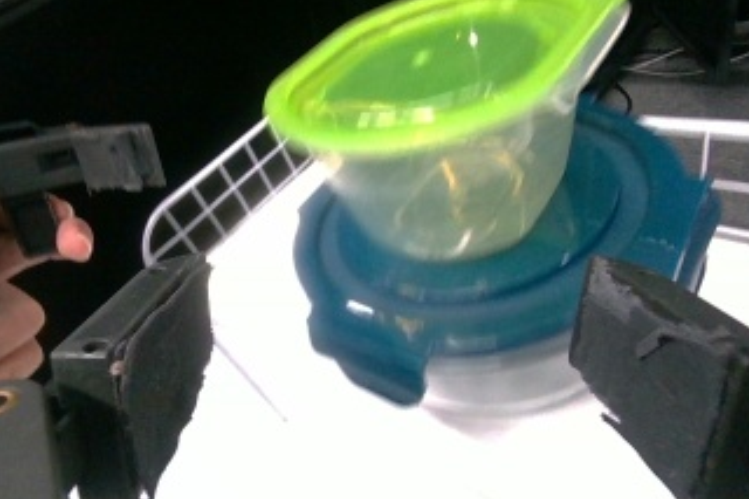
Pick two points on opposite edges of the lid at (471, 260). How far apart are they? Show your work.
True span ≈ 14.0 cm
Edges: (312, 312), (709, 184)
Span in the image = √((709 − 312)² + (312 − 184)²) = 417 px
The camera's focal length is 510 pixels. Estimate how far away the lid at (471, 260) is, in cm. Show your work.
Depth = focal length × true span ÷ span in the image = 510 × 14.0 ÷ 417 = 17.1 cm
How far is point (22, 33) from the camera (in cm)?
91.4
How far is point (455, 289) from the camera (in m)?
0.17
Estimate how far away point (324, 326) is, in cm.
18.4
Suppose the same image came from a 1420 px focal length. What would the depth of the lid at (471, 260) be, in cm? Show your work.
Depth = focal length × true span ÷ span in the image = 1420 × 14.0 ÷ 417 = 47.7 cm
